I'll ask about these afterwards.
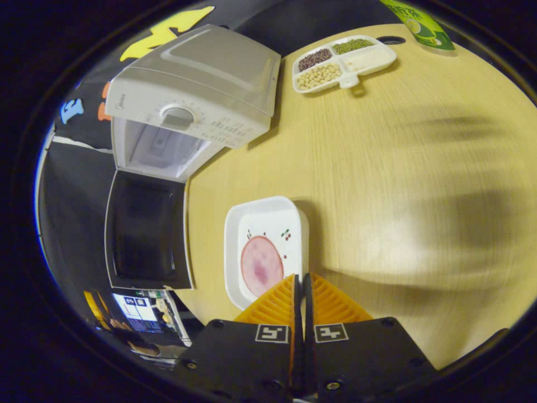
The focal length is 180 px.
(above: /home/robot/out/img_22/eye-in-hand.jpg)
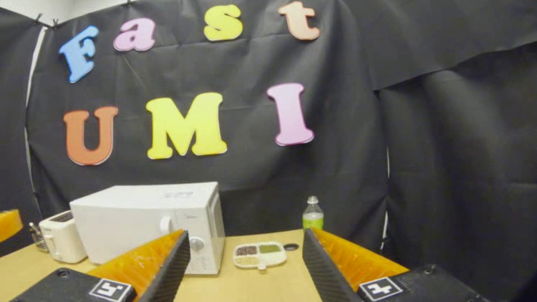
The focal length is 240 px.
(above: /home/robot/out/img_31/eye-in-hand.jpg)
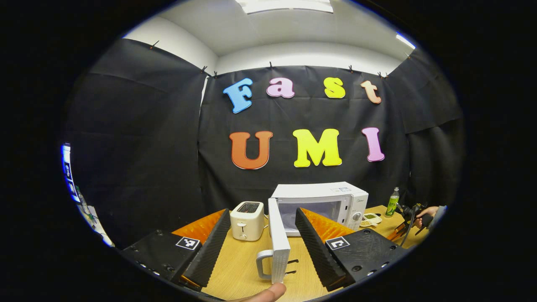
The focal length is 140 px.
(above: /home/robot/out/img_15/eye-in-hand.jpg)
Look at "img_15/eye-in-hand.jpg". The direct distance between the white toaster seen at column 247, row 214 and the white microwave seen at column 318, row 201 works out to 297 mm.
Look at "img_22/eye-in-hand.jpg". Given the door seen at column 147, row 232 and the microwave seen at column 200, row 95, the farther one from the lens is the door.
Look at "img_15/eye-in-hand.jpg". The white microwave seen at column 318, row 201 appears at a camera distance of 478 mm.
